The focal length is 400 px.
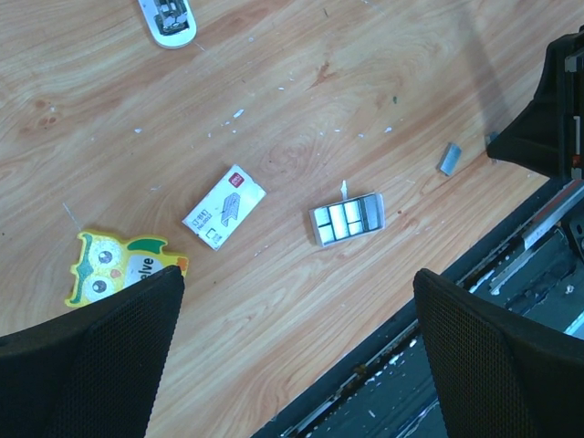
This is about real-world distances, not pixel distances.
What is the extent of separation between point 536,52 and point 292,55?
25.1 cm

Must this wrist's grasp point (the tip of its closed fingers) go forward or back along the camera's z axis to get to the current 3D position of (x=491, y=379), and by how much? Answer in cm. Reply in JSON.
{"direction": "back", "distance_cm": 6.3}

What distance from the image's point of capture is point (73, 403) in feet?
0.257

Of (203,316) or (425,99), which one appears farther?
(425,99)

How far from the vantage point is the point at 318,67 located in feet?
0.998

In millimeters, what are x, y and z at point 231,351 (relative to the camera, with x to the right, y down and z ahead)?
(-46, 101, 299)

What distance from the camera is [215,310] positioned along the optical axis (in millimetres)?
293

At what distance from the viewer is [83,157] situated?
257 mm

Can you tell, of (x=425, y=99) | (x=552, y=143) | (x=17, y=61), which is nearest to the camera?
(x=17, y=61)

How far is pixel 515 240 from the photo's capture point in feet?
1.292

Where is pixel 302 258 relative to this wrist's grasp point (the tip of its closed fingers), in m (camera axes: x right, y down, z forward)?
(0.007, 0.011, 0.163)

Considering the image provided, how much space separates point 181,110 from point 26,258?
0.454 feet

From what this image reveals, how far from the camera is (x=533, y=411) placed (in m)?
0.071

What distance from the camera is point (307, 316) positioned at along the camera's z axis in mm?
317

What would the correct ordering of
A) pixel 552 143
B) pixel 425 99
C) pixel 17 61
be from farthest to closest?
pixel 425 99 > pixel 552 143 > pixel 17 61

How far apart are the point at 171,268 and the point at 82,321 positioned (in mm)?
49

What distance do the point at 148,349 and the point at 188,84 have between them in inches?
8.23

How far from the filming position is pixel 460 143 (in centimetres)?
35.3

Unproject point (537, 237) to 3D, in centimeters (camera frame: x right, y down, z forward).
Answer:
(25.0, 1.9, 39.5)

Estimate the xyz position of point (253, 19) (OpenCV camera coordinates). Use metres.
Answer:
(-0.028, -0.144, 0.286)

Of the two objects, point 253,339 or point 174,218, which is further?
point 253,339

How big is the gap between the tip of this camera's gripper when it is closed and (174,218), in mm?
156

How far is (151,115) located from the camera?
0.882 ft

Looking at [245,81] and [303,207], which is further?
[303,207]

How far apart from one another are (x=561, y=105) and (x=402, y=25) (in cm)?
13.9

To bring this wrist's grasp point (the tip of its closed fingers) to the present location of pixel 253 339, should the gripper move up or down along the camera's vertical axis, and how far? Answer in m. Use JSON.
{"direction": "down", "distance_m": 0.073}

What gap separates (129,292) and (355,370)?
28.1cm
